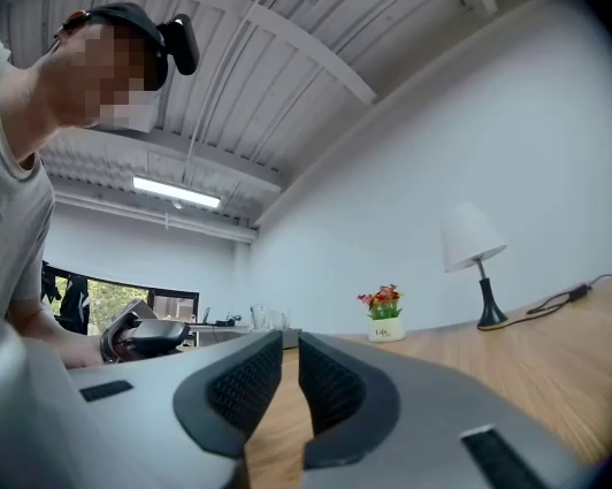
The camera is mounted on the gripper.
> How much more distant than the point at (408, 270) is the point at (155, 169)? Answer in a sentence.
Compared with the point at (408, 270), the point at (155, 169) is farther from the lens by 95cm.
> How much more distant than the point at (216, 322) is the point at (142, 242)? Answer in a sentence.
Compared with the point at (216, 322), the point at (142, 242) is farther from the lens by 41cm.
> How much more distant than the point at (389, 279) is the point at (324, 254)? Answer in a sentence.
Compared with the point at (389, 279), the point at (324, 254) is farther from the lens by 57cm.
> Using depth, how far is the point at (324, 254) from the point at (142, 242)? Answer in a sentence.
The actual distance between the point at (324, 254) and the point at (142, 242) is close to 345cm.
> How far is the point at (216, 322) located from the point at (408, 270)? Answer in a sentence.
In the real scene, the point at (216, 322) and the point at (408, 270) are separated by 239cm, point to point.
